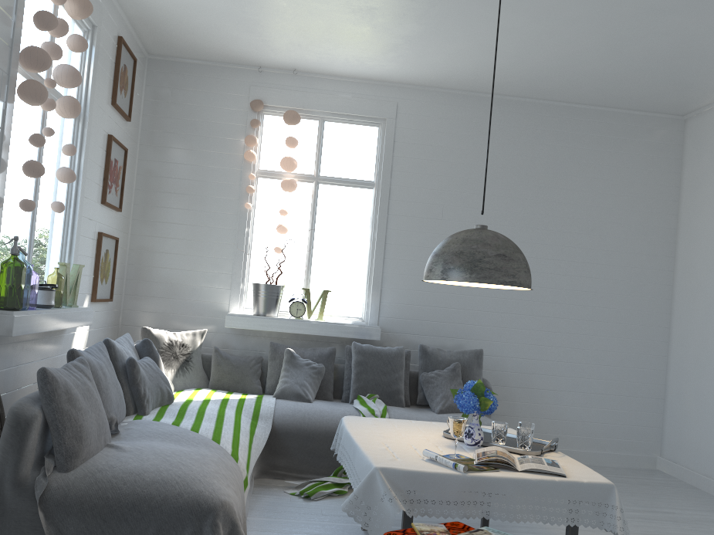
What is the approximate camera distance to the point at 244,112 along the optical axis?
269 inches

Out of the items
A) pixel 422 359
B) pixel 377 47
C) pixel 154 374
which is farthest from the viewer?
pixel 422 359

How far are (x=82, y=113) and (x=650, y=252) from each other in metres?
5.59

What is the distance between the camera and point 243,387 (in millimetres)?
6170

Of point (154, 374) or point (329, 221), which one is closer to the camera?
point (154, 374)

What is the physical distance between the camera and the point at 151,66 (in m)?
6.75

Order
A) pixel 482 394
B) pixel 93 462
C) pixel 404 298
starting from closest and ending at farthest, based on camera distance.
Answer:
pixel 93 462
pixel 482 394
pixel 404 298

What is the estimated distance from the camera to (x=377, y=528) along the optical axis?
10.00ft

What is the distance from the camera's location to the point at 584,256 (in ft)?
23.3

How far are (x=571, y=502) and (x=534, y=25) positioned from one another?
12.1 ft

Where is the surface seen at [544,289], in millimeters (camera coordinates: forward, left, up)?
(7044, -1923, -230)

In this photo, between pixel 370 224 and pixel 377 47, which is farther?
pixel 370 224

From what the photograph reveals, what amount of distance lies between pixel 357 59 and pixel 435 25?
3.56 feet

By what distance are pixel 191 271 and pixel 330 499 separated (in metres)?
2.82

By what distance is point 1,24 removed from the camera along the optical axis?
3.56 m

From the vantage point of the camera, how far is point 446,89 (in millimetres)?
7001

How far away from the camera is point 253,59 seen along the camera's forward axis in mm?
6628

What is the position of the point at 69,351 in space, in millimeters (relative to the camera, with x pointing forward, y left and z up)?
(3942, 1671, -488)

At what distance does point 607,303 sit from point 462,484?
4.63 metres

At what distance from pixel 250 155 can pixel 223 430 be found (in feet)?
10.1

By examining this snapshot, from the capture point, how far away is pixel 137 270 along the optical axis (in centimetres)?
666

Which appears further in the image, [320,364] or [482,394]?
[320,364]

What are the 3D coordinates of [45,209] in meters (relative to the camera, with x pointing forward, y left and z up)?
(4.59, 2.10, 0.39)
